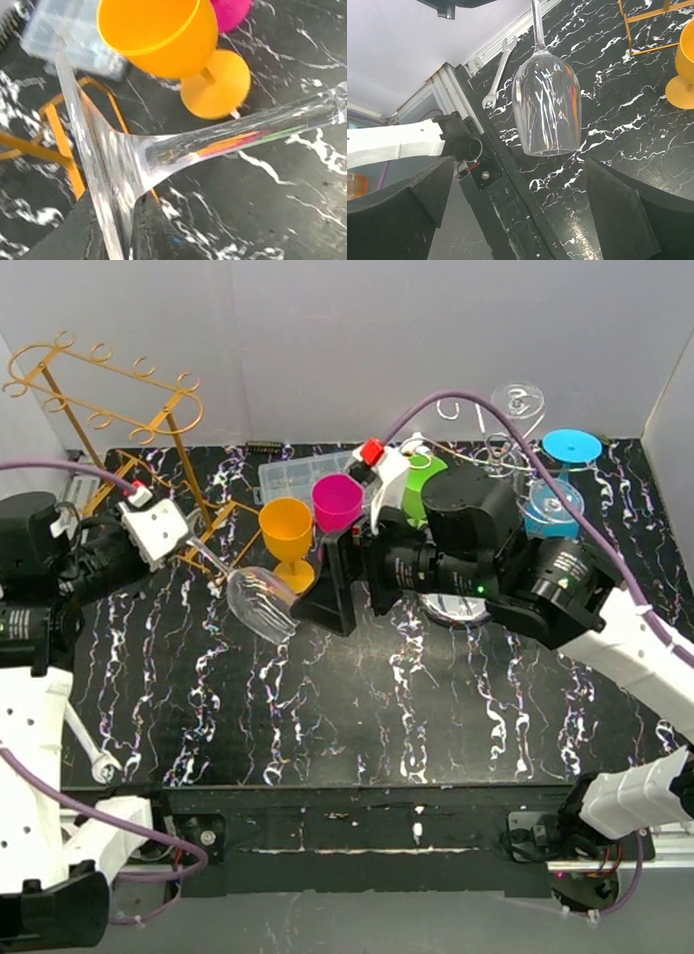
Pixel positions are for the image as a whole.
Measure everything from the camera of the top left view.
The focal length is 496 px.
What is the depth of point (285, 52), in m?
0.484
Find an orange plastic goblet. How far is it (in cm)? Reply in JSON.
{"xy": [156, 18], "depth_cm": 42.5}
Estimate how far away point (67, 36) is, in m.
0.578
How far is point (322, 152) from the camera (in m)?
0.443
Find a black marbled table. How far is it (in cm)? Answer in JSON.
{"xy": [339, 247], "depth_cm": 41.6}
